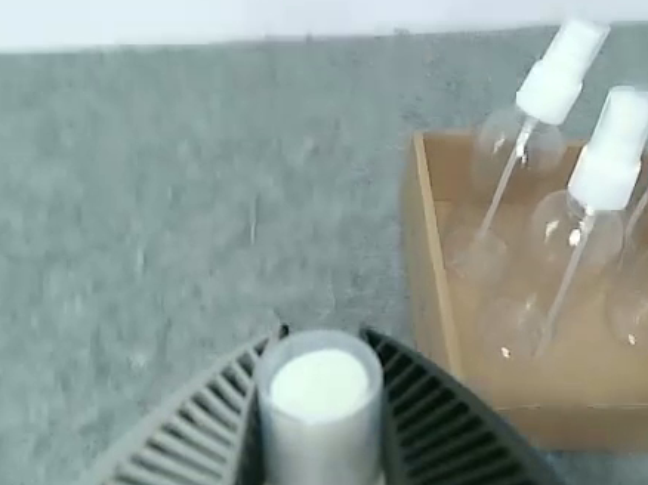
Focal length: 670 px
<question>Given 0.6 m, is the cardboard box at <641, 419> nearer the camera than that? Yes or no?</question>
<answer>Yes</answer>
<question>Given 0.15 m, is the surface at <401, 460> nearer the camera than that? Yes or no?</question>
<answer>Yes</answer>
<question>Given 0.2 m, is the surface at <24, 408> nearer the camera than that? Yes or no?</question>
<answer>No</answer>
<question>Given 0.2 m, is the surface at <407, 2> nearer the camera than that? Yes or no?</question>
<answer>No</answer>
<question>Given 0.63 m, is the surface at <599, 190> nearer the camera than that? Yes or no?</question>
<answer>Yes</answer>
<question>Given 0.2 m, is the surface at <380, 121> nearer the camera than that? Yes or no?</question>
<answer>No</answer>
